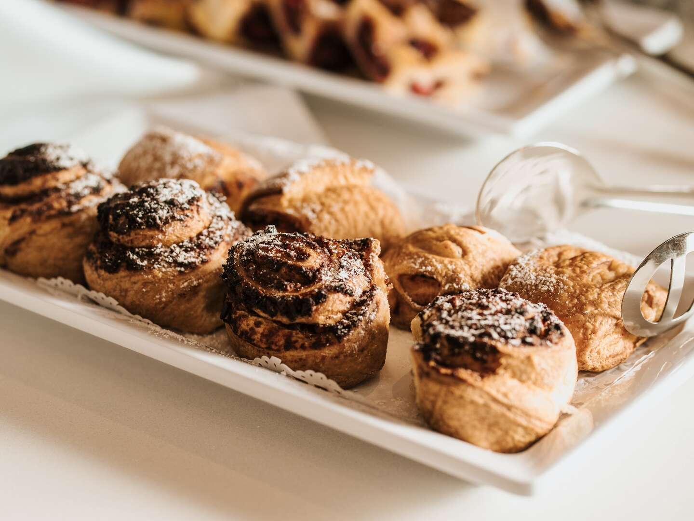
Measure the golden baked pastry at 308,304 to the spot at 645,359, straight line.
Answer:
12.0 centimeters
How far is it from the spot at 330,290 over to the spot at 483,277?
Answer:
6.2 centimeters
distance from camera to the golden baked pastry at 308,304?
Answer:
38.3 centimeters
